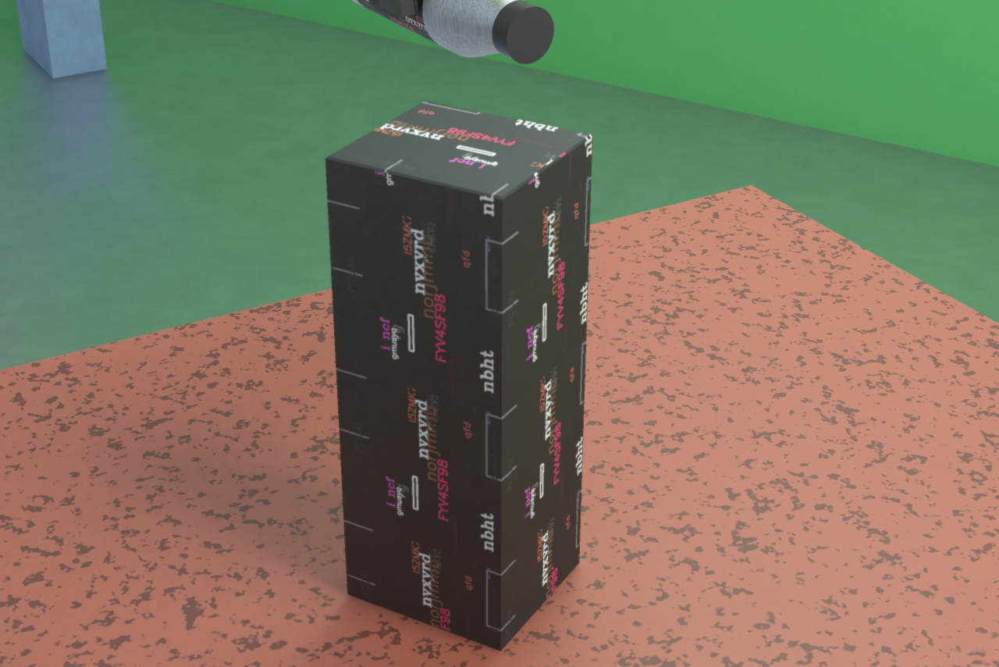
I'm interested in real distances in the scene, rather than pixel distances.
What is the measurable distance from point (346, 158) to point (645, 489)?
24.6 cm

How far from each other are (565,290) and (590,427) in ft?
0.63

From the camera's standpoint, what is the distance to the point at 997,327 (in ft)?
2.96

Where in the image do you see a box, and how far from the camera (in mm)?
(460, 363), 607 mm

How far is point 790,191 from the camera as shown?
9.656ft

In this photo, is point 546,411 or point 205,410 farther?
point 205,410

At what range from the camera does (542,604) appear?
0.69 m

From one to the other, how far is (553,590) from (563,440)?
7.1cm

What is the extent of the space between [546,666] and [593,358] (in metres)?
0.25

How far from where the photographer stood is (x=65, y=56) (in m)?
3.44

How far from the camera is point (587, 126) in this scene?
322.1 centimetres

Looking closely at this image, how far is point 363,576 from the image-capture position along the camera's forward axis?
2.236 ft

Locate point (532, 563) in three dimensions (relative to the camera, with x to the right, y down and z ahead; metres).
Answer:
(0.013, 0.092, 0.666)

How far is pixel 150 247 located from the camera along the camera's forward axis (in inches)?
107.57

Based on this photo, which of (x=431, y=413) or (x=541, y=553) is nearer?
(x=431, y=413)

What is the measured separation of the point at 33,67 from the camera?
351.3cm

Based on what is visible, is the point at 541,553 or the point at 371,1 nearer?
the point at 541,553

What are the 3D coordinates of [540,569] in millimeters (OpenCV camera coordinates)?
(17, 96, 675)
